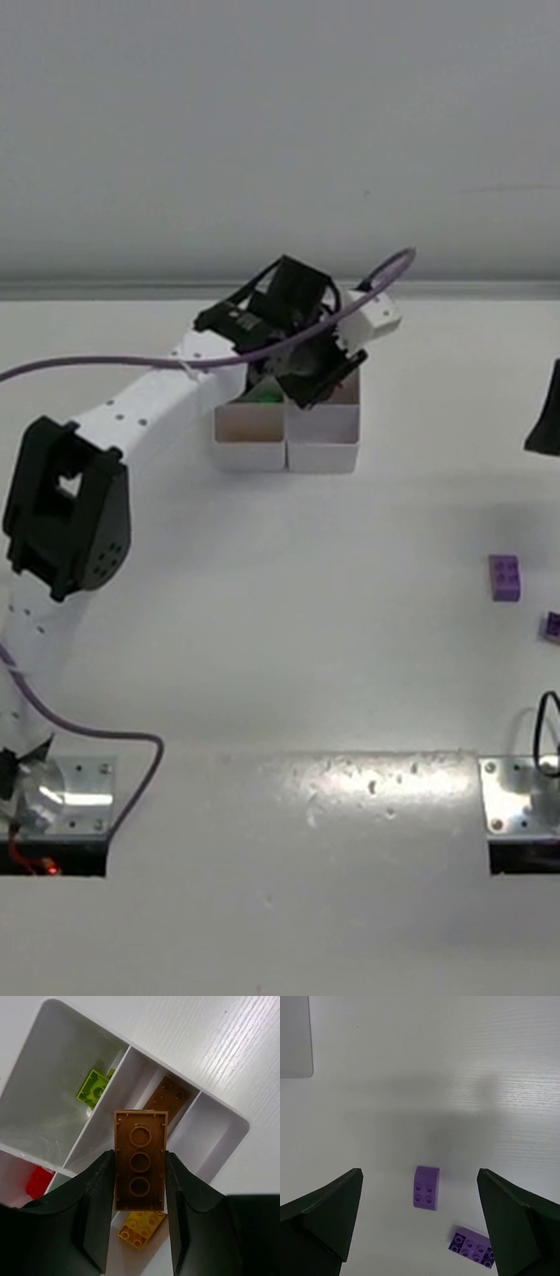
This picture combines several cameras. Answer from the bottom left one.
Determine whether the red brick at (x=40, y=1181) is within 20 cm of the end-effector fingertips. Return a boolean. true
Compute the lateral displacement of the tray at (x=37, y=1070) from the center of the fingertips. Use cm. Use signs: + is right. -6.7
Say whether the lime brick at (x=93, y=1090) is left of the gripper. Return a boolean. true
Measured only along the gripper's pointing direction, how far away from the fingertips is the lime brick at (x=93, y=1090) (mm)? 91
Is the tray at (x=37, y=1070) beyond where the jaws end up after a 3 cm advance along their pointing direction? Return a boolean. true
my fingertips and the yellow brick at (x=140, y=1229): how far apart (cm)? 14.5
